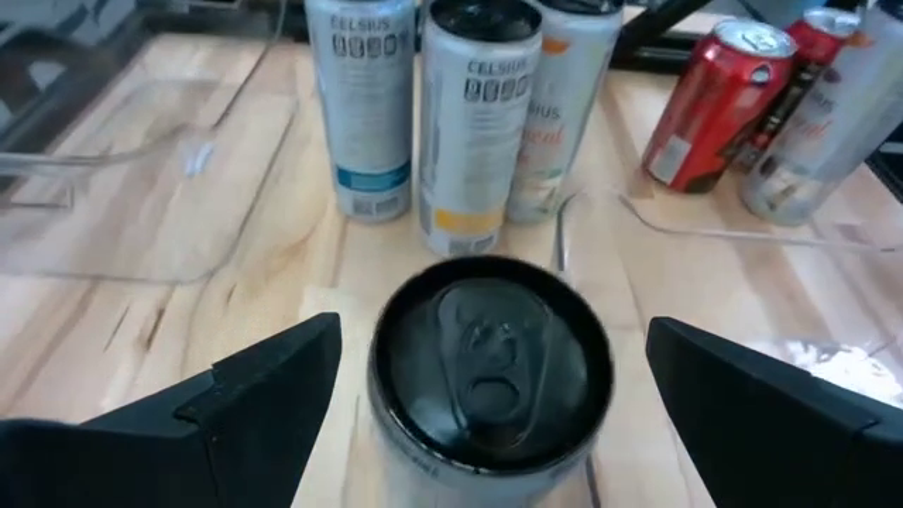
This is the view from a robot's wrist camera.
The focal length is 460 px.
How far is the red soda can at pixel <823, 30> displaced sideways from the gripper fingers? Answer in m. Right by 0.253 meters
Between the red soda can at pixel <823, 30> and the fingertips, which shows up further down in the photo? The fingertips
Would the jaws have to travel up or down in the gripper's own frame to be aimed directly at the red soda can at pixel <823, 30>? Up
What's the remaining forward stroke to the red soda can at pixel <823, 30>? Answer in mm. 266 millimeters
